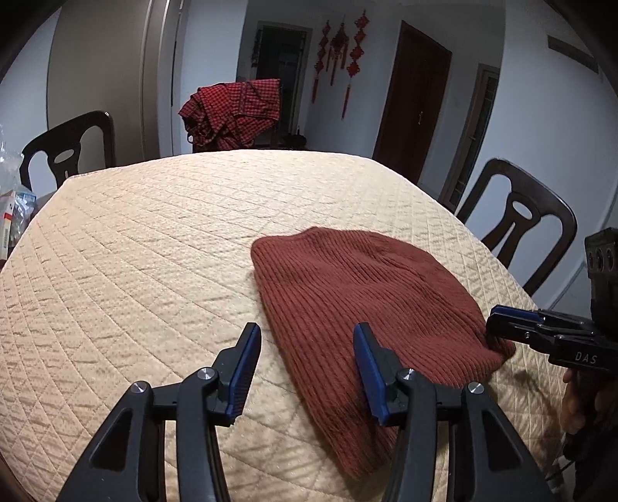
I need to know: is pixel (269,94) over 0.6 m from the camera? yes
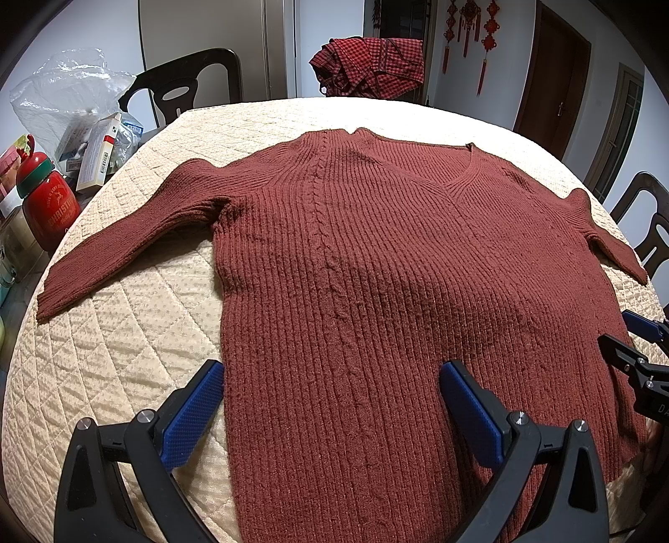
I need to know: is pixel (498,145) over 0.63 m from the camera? no
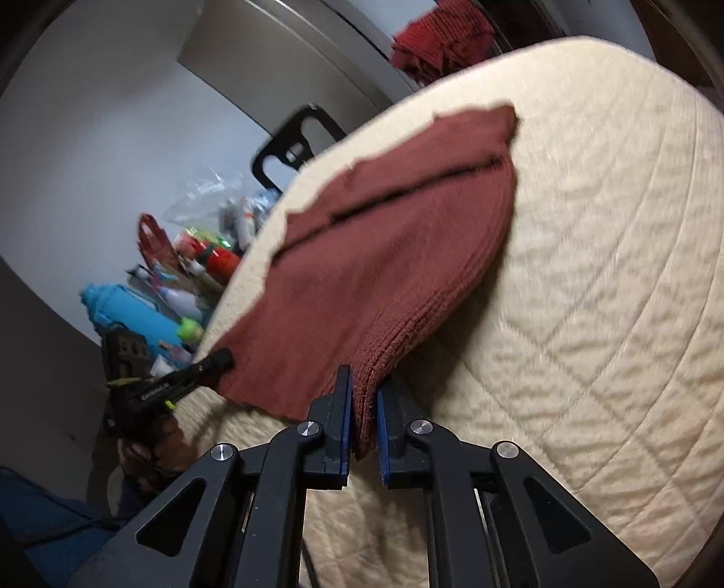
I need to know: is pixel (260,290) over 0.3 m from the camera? yes
